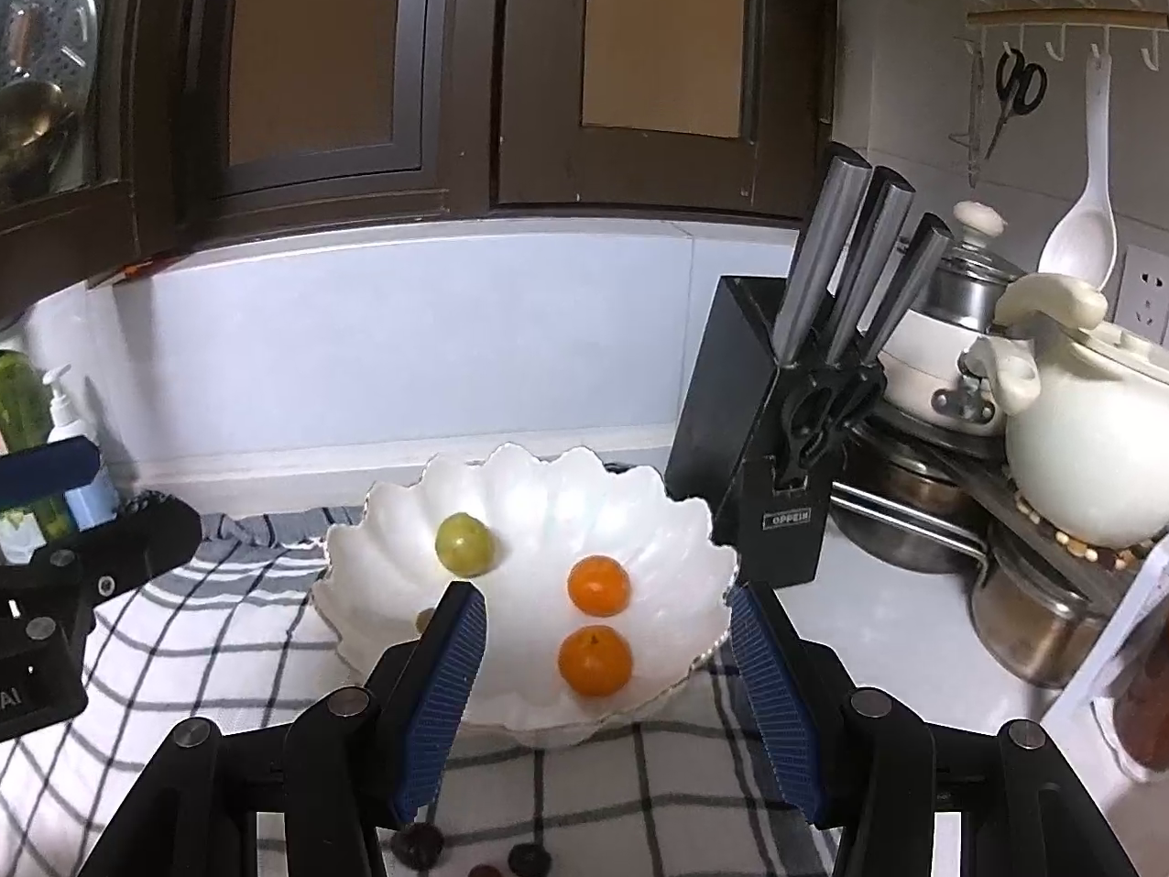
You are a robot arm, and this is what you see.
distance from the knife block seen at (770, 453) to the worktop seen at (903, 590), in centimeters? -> 19.3 cm
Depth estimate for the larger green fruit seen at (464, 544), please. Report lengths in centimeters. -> 40.6 cm
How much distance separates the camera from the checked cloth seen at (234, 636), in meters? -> 0.345 m
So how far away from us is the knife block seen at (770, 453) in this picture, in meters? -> 0.387 m
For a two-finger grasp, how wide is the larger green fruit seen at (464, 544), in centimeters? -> 5.2 cm
